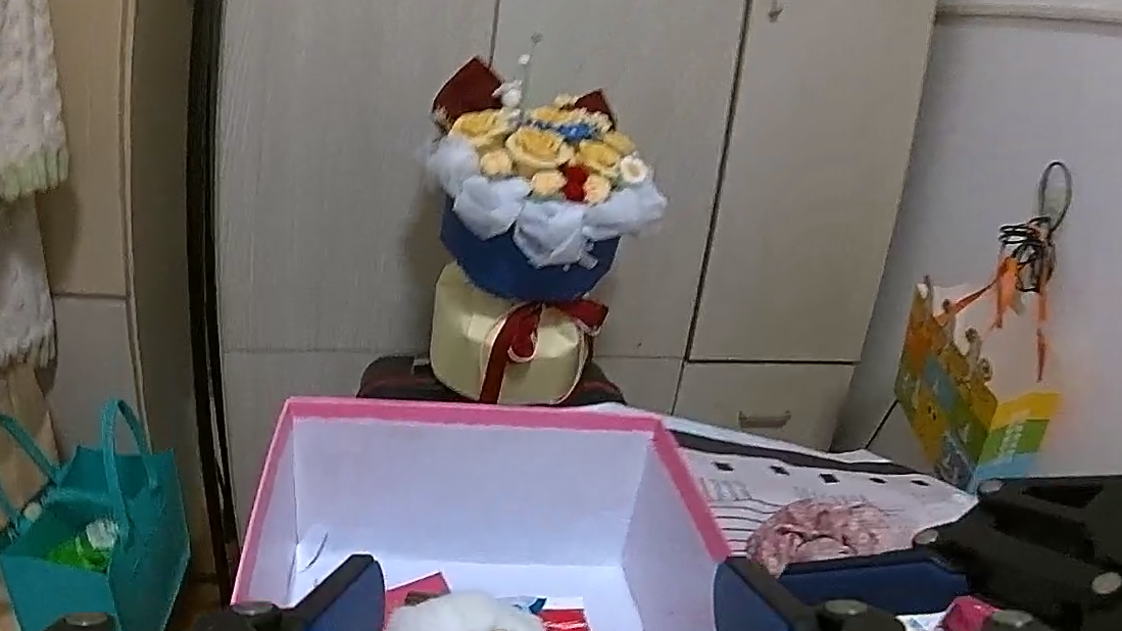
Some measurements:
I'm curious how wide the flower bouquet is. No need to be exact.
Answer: 231 mm
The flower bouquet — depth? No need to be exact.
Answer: 748 mm
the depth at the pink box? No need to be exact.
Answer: 429 mm
